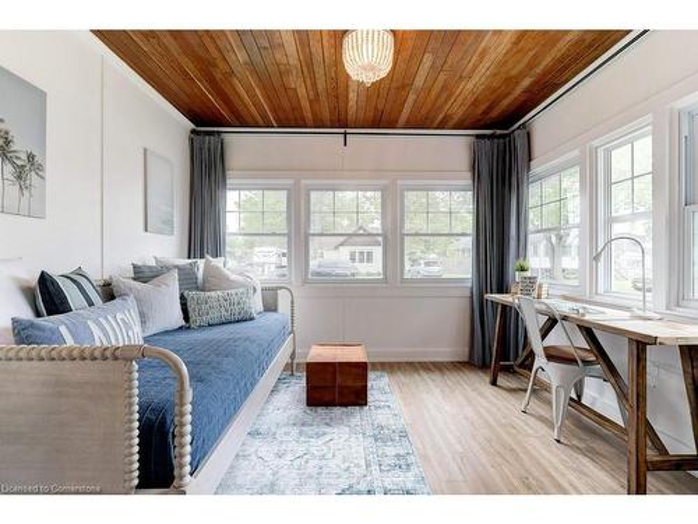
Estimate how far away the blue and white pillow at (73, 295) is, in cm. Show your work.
Edges: (35, 295), (102, 295)
Actual span ~ 31.8 cm
Span in pixels = 102 - 35 = 67 px
Focal length ~ 380 px
Distance = focal length * actual span / span in pixels = 380 * 31.8 / 67 = 180.4 cm
